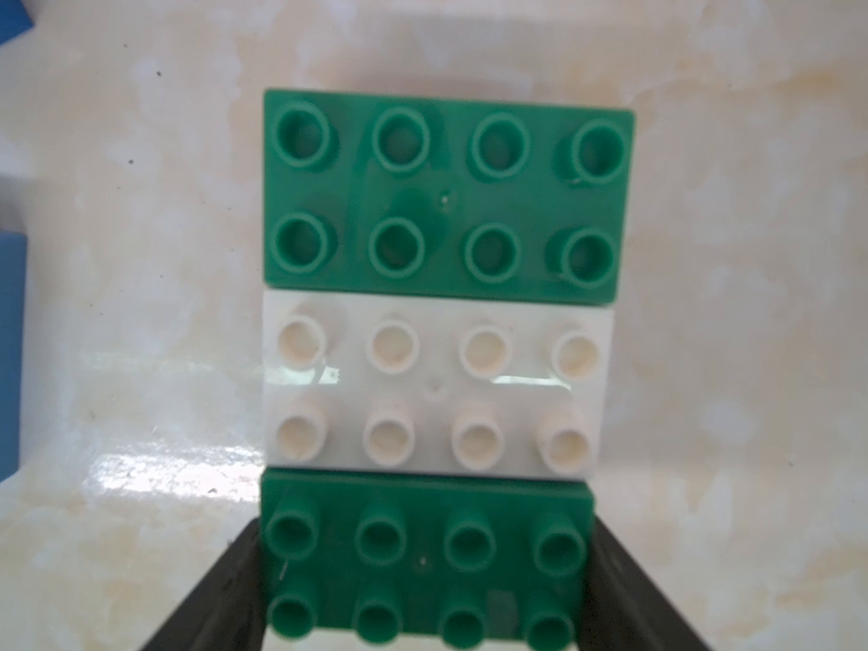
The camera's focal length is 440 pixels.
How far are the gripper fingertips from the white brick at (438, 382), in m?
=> 0.040 m
